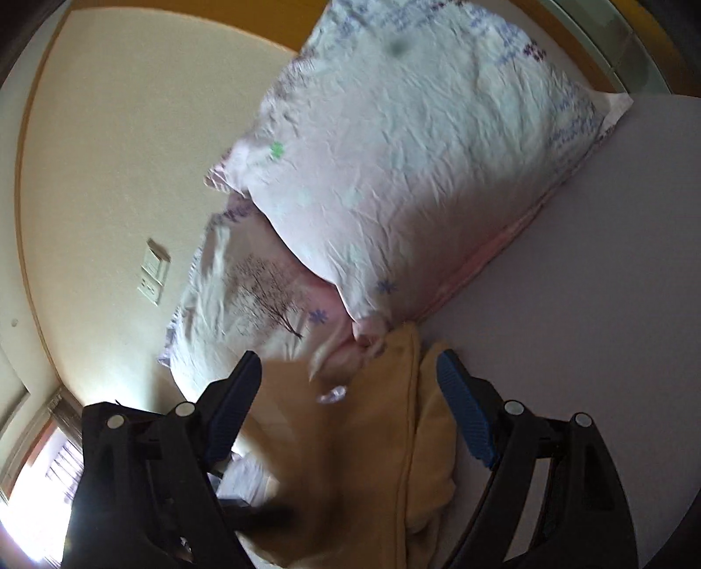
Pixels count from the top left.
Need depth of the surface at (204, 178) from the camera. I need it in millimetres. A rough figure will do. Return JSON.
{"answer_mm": 439}
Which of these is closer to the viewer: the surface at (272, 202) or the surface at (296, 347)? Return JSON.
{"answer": "surface at (272, 202)"}
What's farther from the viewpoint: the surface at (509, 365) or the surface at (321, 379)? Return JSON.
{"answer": "surface at (321, 379)"}
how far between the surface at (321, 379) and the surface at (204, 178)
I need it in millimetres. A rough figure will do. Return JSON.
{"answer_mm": 421}
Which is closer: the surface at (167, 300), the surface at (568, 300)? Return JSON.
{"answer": "surface at (568, 300)"}
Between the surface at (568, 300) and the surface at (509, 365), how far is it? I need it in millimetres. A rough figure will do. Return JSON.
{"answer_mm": 70}
